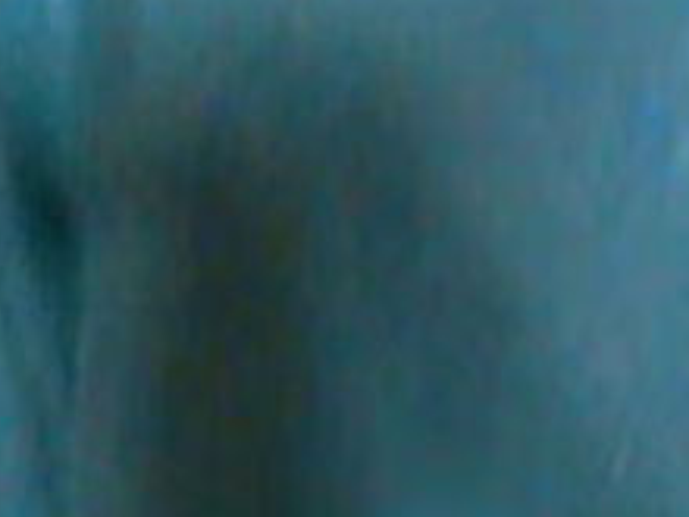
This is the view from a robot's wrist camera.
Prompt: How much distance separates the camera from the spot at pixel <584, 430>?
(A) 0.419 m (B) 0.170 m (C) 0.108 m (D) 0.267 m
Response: C

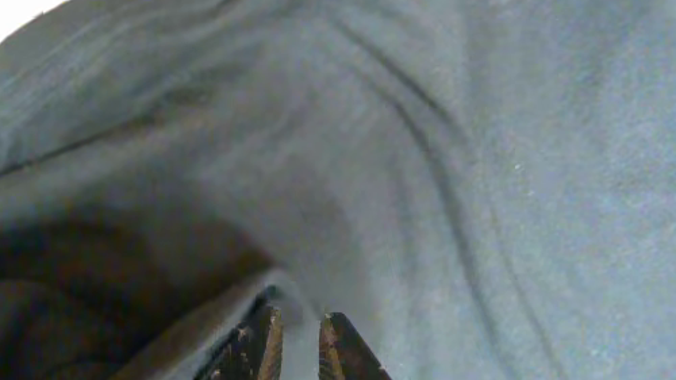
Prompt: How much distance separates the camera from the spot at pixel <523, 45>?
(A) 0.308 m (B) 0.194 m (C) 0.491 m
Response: B

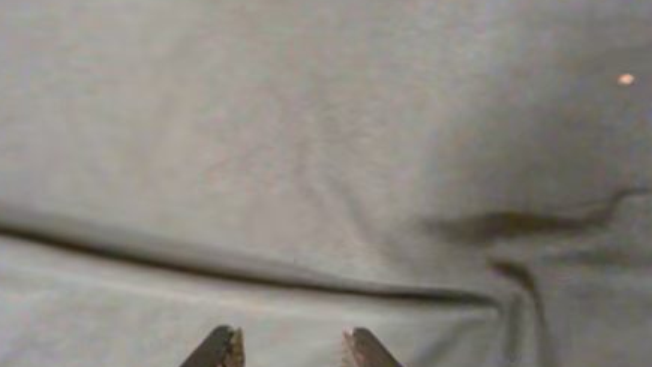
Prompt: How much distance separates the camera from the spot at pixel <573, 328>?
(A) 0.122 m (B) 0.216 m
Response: B

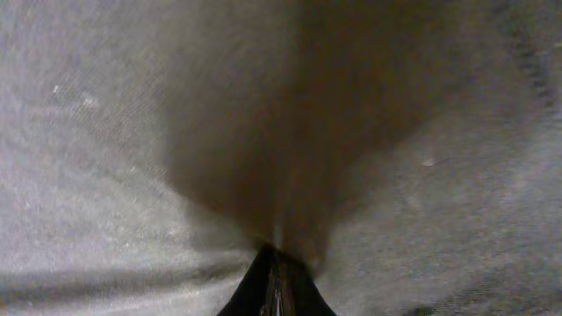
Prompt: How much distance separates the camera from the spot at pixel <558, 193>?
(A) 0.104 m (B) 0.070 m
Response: B

